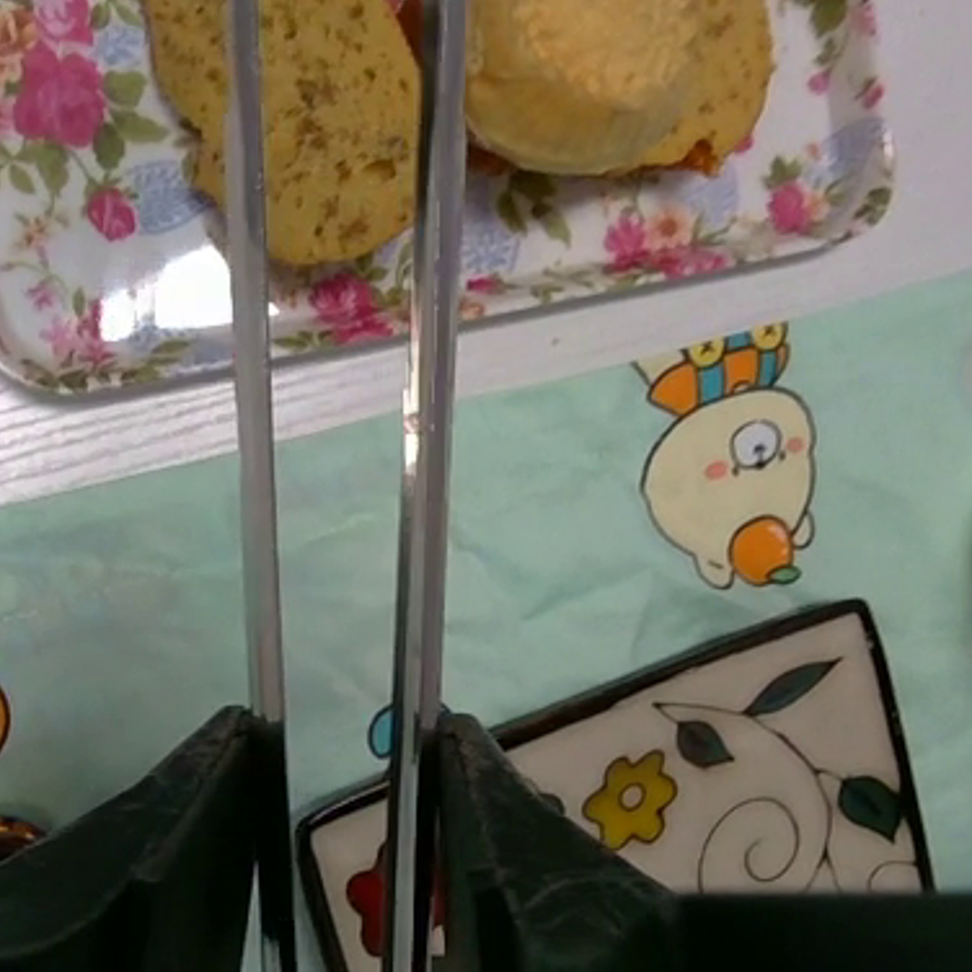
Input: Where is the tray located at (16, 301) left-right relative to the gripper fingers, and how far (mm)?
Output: Something like 91 mm left.
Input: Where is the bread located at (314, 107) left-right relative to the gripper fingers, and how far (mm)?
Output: Something like 13 mm left.
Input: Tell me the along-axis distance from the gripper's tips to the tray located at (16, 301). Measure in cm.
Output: About 14.8 cm, forward only.
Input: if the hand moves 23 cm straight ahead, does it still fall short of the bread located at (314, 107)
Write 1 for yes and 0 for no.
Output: 0
